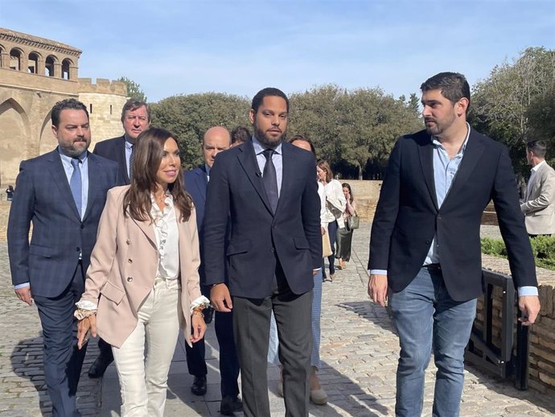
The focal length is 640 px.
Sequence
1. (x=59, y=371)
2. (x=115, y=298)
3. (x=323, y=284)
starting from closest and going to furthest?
(x=115, y=298) → (x=59, y=371) → (x=323, y=284)

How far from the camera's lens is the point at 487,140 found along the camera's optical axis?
3.71 m

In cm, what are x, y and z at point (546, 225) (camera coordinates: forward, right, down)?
(816, 342, 22)

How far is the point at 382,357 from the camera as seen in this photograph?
6.34 metres

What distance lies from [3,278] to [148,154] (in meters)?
10.5

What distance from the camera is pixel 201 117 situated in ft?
206

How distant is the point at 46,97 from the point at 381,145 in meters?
30.7

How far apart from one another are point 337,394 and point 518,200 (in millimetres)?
2324

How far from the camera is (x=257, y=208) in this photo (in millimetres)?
3760

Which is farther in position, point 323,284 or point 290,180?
point 323,284

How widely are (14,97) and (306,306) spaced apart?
188 feet

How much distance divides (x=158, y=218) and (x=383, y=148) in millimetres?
47850

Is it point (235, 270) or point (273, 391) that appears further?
point (273, 391)

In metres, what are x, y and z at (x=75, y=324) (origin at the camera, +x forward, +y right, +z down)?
(4.46, -1.41, 0.80)

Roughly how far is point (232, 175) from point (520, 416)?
2752 mm

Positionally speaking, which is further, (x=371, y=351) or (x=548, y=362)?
(x=371, y=351)

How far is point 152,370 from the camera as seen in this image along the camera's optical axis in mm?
3680

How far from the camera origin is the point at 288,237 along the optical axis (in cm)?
380

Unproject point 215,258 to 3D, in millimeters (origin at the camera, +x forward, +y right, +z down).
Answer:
(3797, -369, 293)

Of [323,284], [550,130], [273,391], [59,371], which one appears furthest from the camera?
[550,130]

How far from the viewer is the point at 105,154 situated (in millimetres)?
5633

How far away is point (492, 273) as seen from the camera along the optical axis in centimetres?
560

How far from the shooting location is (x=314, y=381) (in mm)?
4973
